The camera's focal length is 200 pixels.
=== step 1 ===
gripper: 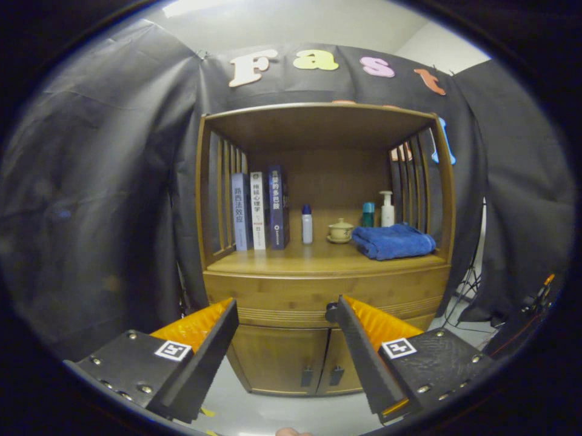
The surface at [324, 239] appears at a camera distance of 0.690 m.
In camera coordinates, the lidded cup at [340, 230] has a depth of 0.600 m.
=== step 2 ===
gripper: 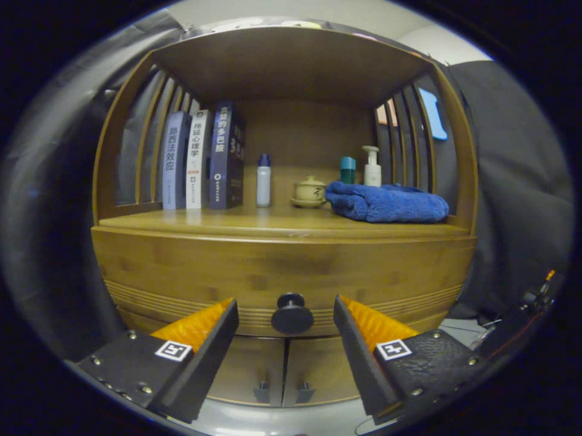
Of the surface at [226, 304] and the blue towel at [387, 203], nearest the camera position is the surface at [226, 304].
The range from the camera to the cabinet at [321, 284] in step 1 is 0.343 m.
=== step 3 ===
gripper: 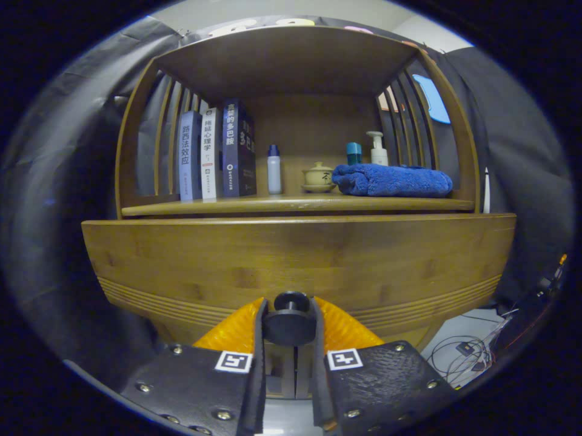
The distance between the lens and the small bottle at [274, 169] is 0.454 m.
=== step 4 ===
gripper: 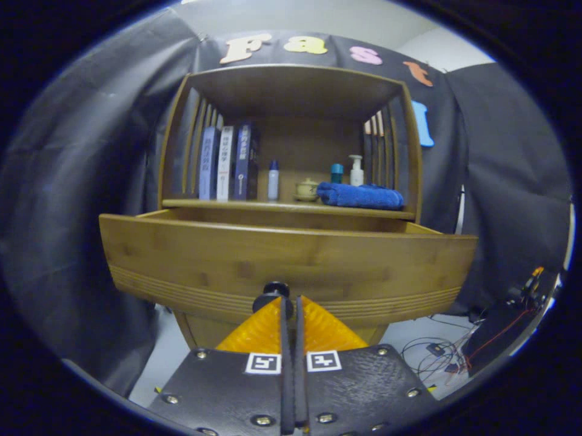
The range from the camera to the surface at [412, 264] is 0.163 m.
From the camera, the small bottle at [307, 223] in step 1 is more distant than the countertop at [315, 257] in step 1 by 0.159 m.
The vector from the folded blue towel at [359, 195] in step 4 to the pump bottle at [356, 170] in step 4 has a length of 0.255 m.
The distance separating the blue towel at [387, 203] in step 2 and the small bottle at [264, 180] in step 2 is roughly 0.282 m.
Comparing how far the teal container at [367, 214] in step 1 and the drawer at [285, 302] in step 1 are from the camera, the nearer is the drawer.
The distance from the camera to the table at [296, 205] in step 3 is 0.197 m.
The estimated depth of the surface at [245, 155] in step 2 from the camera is 0.528 m.
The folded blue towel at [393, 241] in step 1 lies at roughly 0.400 m from the camera.
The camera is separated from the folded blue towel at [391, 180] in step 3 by 0.231 m.
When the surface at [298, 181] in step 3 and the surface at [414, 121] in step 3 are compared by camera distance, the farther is the surface at [298, 181] in step 3.
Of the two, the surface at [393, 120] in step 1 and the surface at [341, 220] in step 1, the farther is the surface at [341, 220] in step 1.
